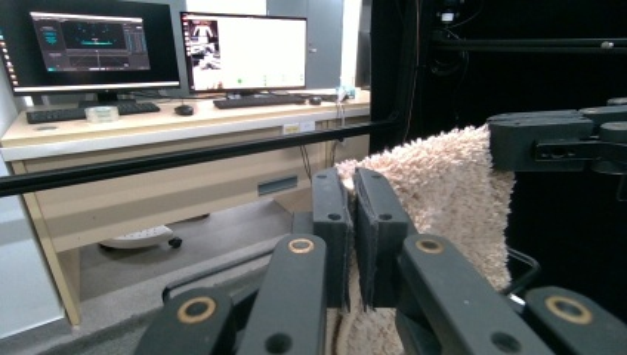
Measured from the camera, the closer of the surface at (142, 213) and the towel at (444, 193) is the towel at (444, 193).
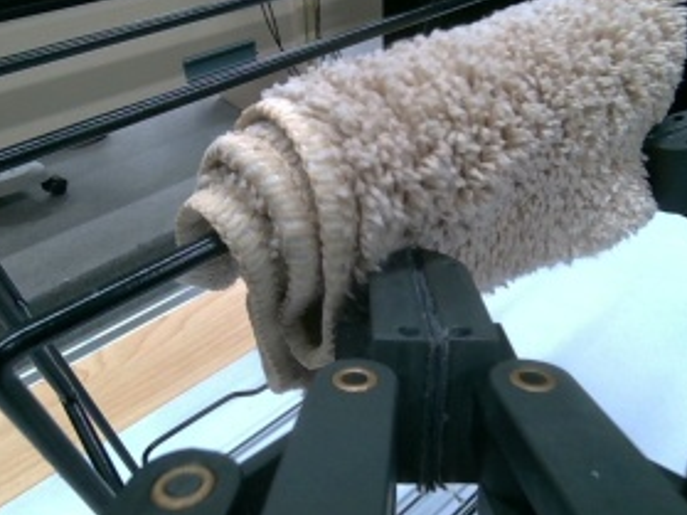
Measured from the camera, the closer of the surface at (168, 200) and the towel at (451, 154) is the towel at (451, 154).
